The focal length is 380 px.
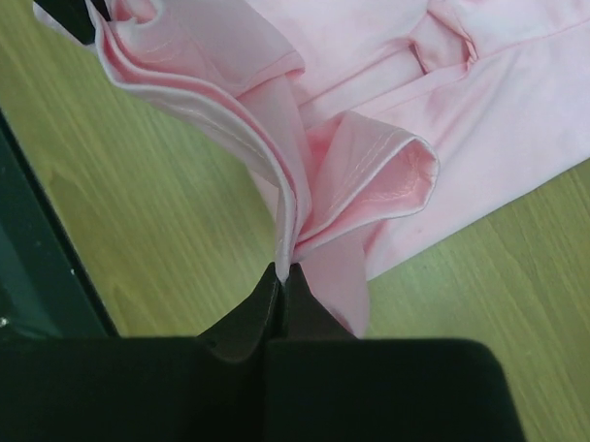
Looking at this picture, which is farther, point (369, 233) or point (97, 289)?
point (97, 289)

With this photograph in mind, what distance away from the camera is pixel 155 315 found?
0.32 meters

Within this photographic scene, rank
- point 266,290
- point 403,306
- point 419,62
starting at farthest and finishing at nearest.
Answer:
point 403,306
point 419,62
point 266,290

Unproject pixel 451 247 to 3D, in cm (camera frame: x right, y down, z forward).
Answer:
(12.1, 2.1, 29.2)

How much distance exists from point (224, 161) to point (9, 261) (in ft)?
0.68

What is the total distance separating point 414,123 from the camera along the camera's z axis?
10.97 inches

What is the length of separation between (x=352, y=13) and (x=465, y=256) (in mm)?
201

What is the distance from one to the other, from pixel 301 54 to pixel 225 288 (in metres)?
0.19

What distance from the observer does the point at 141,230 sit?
31.4cm

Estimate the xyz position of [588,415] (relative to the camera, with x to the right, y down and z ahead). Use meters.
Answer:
(0.232, 0.154, 0.294)

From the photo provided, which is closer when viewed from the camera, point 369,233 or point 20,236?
point 369,233

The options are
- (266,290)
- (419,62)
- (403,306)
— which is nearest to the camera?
(266,290)

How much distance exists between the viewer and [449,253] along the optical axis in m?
0.29

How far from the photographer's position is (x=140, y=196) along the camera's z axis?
31.1cm

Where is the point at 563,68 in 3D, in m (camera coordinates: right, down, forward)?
(0.192, -0.109, 0.266)

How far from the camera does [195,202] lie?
307 millimetres

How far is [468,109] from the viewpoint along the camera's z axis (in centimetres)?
27.6

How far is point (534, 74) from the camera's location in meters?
0.27

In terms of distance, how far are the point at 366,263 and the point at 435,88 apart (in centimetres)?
13.9

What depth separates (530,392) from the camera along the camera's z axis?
297mm

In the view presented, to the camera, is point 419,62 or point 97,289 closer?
point 419,62

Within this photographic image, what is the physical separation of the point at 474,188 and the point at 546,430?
0.20 m

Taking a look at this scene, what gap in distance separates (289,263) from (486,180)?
0.21m
